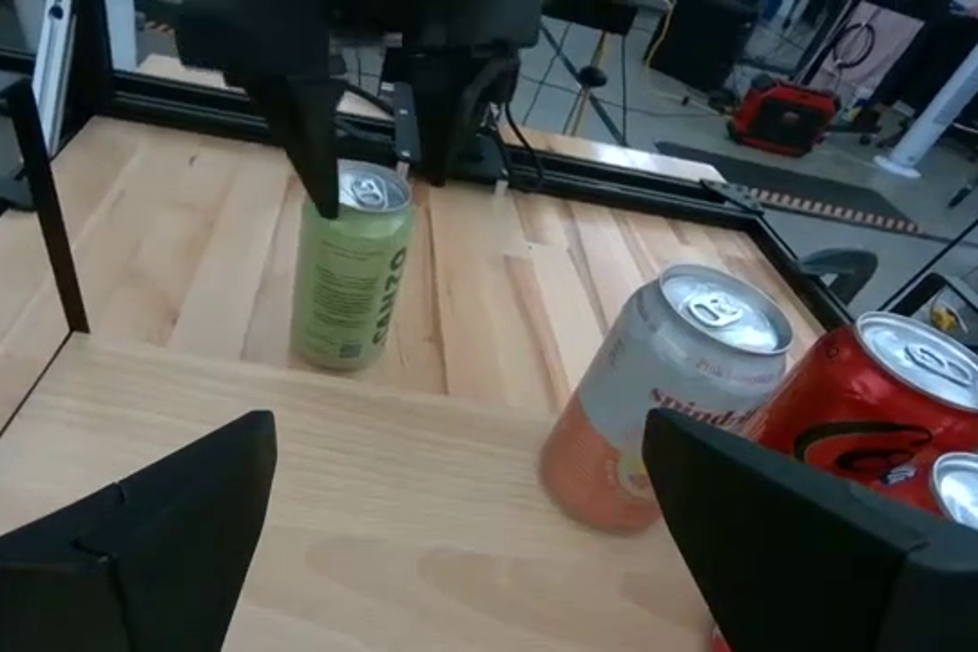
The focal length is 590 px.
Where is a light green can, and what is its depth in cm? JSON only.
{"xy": [352, 281], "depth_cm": 33.2}
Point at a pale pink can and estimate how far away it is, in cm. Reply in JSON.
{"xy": [620, 402], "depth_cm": 24.9}
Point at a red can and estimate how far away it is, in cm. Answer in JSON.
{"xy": [879, 417], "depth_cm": 22.2}
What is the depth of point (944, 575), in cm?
5.3
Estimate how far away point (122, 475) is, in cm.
26.7
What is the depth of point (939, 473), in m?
0.183
